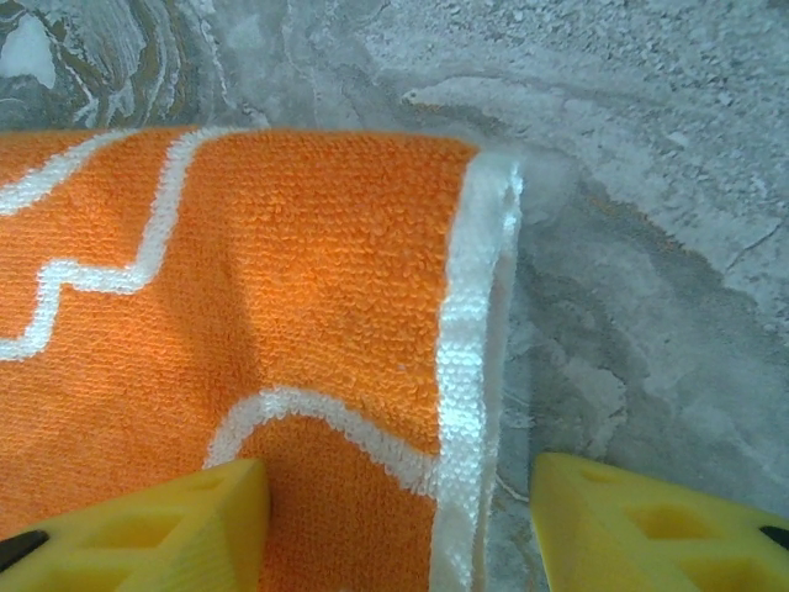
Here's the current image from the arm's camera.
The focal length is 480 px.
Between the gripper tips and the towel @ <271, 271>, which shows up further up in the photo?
In the photo, the towel @ <271, 271> appears further up.
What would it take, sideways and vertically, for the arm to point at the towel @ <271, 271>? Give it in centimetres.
2.3 cm to the left and 3.9 cm up to line up with the towel @ <271, 271>.
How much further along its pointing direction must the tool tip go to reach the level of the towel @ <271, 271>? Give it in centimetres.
1.1 cm ahead.
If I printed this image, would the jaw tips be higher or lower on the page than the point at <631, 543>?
In the image, the jaw tips appear higher than the point at <631, 543>.
